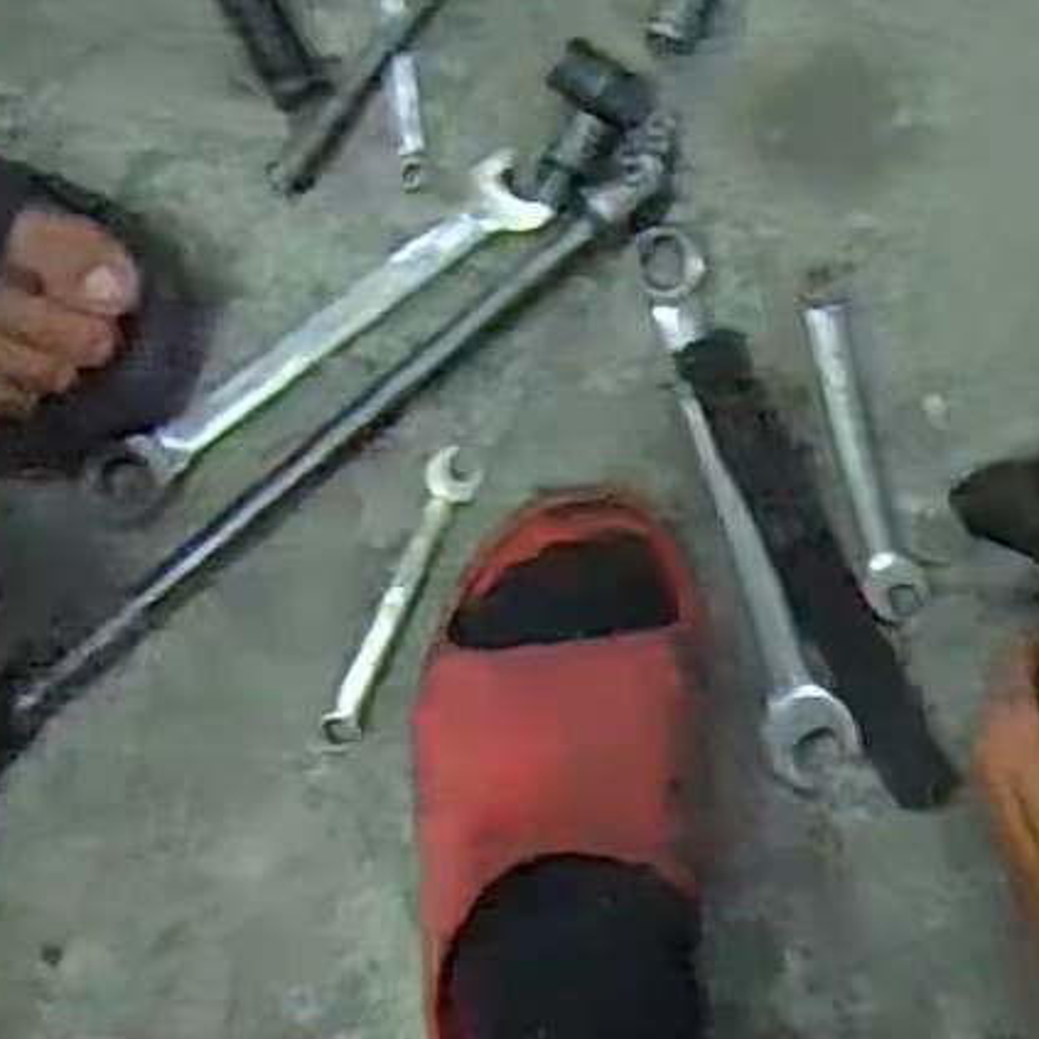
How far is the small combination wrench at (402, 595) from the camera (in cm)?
58.5
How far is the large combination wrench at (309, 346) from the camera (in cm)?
58.4
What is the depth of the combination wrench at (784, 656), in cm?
58.5
